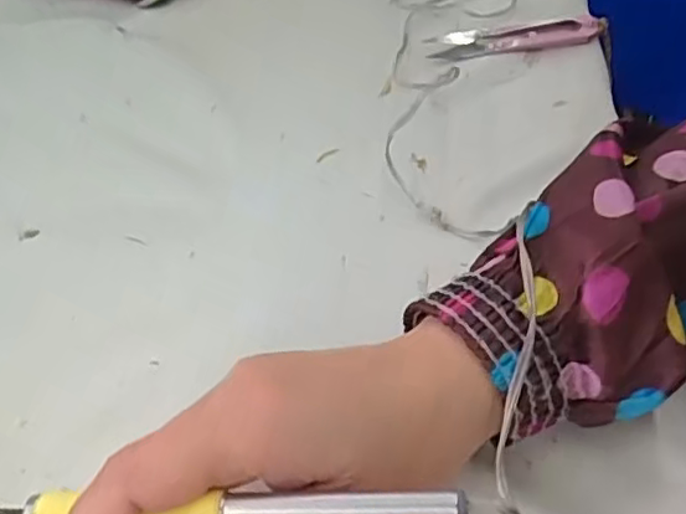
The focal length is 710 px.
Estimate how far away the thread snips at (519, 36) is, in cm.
44.4
